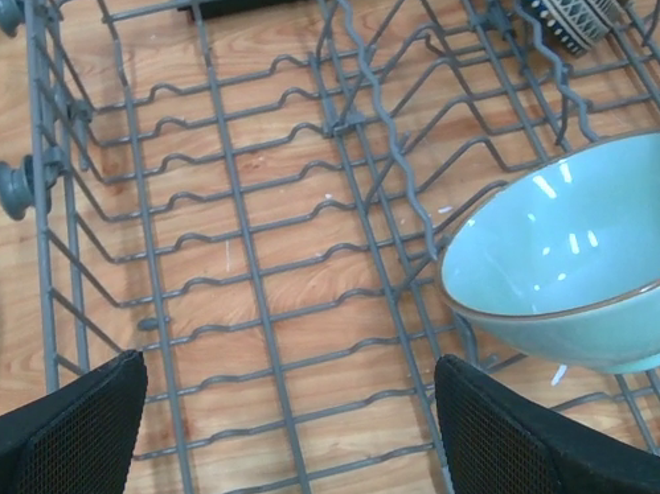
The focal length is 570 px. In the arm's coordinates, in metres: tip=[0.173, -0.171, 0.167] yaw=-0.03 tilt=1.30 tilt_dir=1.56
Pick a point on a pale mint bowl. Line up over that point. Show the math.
Pale mint bowl: pixel (595, 263)
Where the gripper would land: (302, 456)
Gap right in the picture ≈ 0.128 m
Gap up in the picture ≈ 0.072 m
Picture right, in the arm's axes = (cos(yaw), sin(yaw)) = (cos(-0.03), sin(-0.03)) = (1.000, -0.030)
Picture up, in the arm's axes = (-sin(yaw), cos(yaw)) = (0.030, 1.000)
Move = gap right × picture right + gap up × picture up = 0.128 × (1.000, -0.030) + 0.072 × (0.030, 1.000) = (0.130, 0.068) m
Target = tip + move = (0.173, -0.171) + (0.130, 0.068) = (0.303, -0.103) m
Distance to move = √(0.130² + 0.068²) = 0.147 m
Lined up before moving (within 0.02 m)? 0.147 ≥ 0.02, so no
